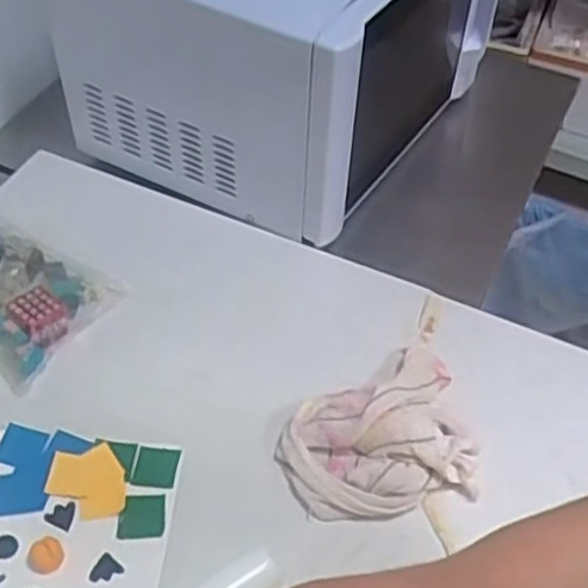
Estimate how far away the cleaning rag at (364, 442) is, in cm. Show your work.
Endpoints: (289, 485), (462, 422)
Real size ≈ 15.9 cm
Apparent size = √((462 − 289)² + (485 − 422)²) = 184 px
Focal length ≈ 810 px
Depth = focal length × real size ÷ apparent size = 810 × 15.9 ÷ 184 = 70.0 cm
